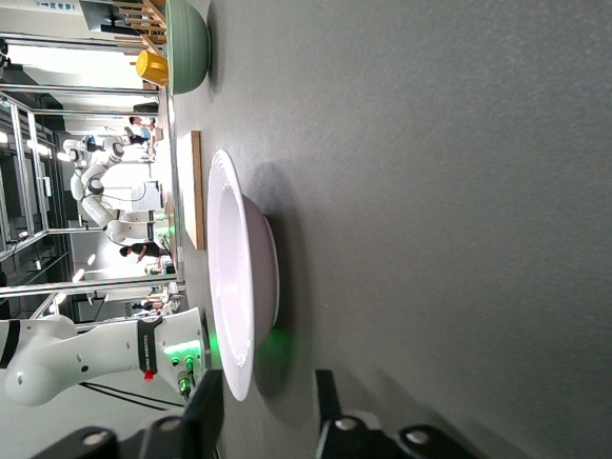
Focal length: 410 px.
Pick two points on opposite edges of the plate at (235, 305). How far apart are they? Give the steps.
Real size ~ 14.5 cm
Edges: (235, 169), (251, 375)
Size in pixels = sqrt((251 - 235)**2 + (375 - 169)**2) = 207 px
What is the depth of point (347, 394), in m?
0.216
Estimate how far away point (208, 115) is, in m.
0.647
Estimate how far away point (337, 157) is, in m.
0.209
